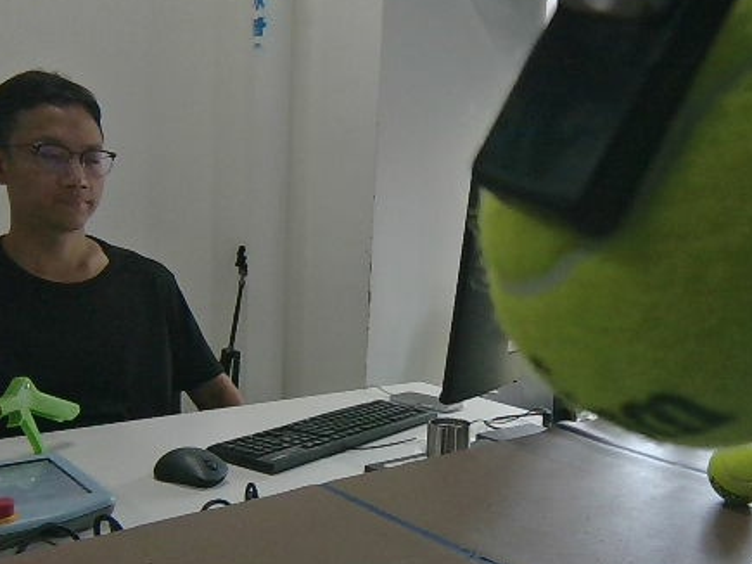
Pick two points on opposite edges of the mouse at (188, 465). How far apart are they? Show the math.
Real size ~ 9.4 cm
Edge pixels: (157, 460), (225, 473)
Size in the image = sqrt((225 - 157)**2 + (473 - 460)**2) = 69 px
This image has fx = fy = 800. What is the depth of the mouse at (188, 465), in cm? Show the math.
Depth = focal length * real size / size in the image = 800 * 9.4 / 69 = 109.0 cm
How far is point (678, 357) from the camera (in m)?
0.119
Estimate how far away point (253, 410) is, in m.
1.524
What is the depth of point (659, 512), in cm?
82.8
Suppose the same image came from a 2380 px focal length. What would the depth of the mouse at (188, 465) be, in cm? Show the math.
Depth = focal length * real size / size in the image = 2380 * 9.4 / 69 = 324.2 cm
